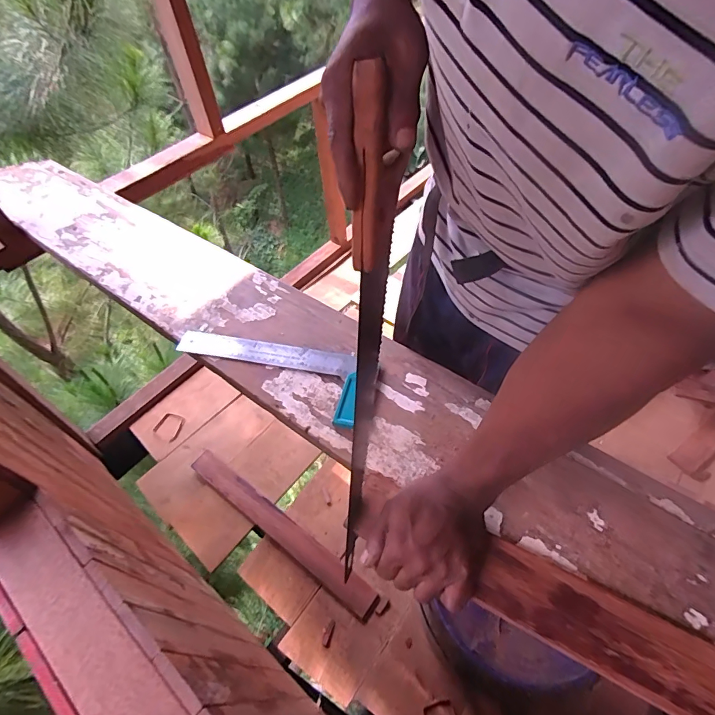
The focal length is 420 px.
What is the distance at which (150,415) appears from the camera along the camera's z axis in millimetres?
1337

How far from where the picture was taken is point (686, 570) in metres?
0.411

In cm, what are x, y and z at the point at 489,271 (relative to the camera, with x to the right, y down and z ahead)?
(12.3, -8.0, 39.4)

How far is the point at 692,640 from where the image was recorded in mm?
370

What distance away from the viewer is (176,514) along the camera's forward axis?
112.9 cm

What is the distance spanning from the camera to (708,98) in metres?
0.137

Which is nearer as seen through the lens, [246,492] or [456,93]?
[456,93]

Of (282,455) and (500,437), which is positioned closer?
(500,437)

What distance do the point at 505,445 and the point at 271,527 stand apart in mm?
908

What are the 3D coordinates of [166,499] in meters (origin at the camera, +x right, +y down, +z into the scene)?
(-0.518, 0.385, 1.151)

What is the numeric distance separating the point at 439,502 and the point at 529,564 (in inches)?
4.28

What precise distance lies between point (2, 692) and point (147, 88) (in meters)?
2.465

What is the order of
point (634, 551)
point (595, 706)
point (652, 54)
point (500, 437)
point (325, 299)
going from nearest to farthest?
point (652, 54)
point (500, 437)
point (634, 551)
point (595, 706)
point (325, 299)

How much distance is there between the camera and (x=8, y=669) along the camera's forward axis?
3.159ft

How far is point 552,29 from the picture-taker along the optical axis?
0.161 metres

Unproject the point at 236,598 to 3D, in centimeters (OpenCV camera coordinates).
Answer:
(-63.3, 126.4, 222.7)

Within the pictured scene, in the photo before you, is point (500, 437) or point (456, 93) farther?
point (500, 437)

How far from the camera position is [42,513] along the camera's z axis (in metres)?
0.510

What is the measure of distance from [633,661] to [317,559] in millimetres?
811

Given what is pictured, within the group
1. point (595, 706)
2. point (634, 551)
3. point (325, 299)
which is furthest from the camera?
point (325, 299)

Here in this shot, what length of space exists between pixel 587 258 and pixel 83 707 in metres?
0.559

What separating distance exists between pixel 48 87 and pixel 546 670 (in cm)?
199.3

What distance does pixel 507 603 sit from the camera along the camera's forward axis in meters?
0.398
